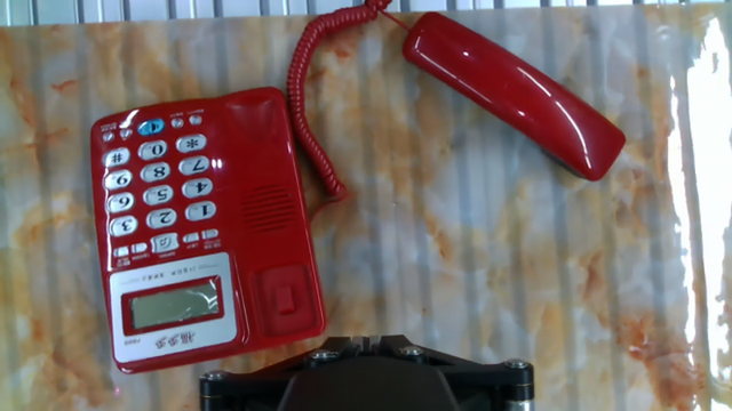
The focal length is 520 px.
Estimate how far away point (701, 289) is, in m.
0.451
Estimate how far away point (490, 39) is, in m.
0.446
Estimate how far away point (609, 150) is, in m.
0.415
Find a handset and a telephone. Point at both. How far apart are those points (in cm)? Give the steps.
Handset: at (515, 93), depth: about 40.2 cm
Telephone: at (206, 223), depth: about 40.2 cm
Difference across the image: about 26.0 cm
Depth difference = 40.2 - 40.2 = 0.0 cm
Straight-line distance = sqrt(difference across the image^2 + depth difference^2) = sqrt(26.0^2 + 0.0^2) = 26.0 cm
